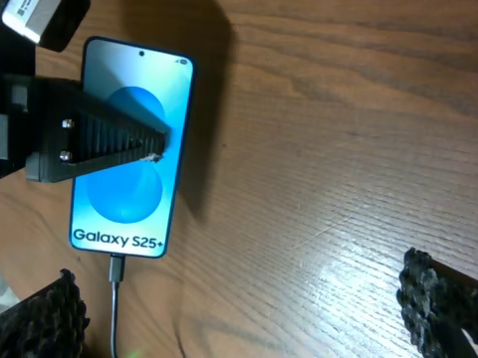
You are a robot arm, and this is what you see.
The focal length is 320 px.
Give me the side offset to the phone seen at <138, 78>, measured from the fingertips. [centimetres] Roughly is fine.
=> 6 centimetres left
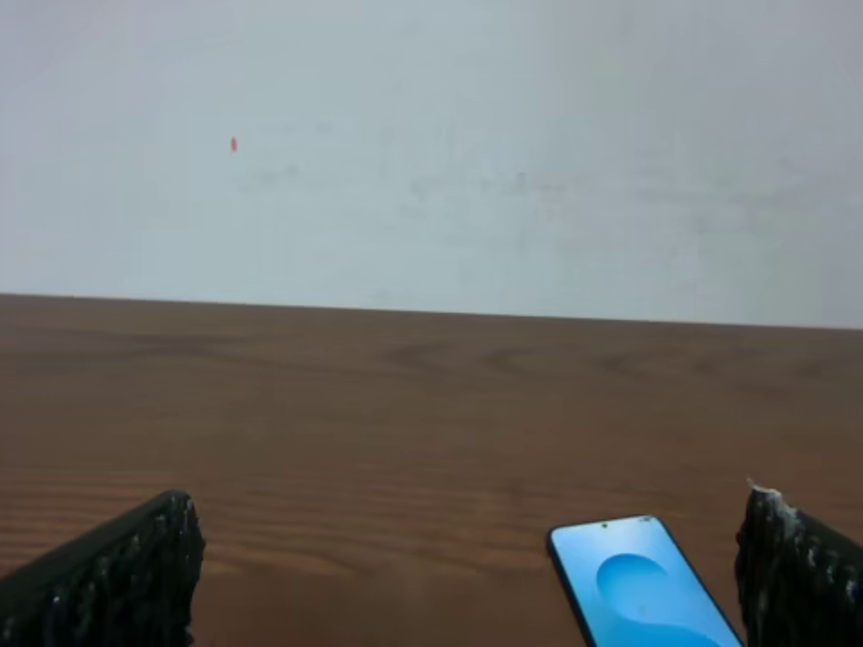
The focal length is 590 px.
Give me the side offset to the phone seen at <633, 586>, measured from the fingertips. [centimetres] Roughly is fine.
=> 8 centimetres right
